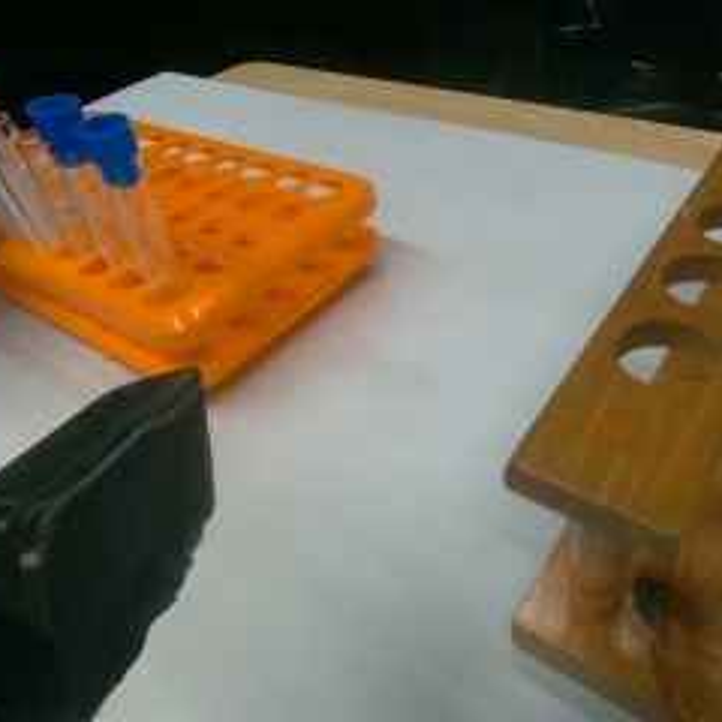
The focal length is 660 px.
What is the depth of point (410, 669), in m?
0.184
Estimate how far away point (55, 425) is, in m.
0.271
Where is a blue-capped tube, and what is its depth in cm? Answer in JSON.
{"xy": [106, 139], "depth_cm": 20.1}
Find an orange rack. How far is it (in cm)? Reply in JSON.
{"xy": [272, 236], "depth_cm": 27.5}
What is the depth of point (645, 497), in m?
0.118
